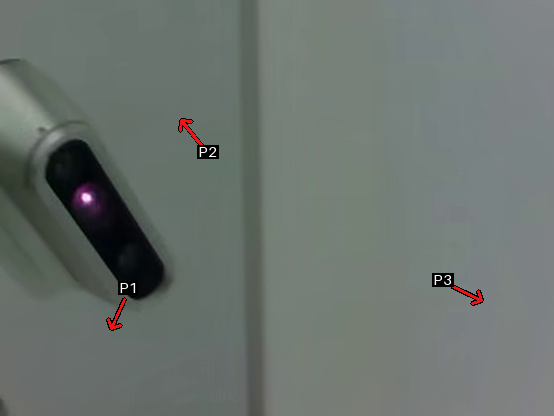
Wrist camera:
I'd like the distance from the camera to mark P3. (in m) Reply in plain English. The camera is 0.69 m from mark P3.
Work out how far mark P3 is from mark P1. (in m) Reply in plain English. The distance is about 0.62 m.
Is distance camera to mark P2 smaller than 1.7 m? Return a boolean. true
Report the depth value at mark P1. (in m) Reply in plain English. Depth: 1.23 m.
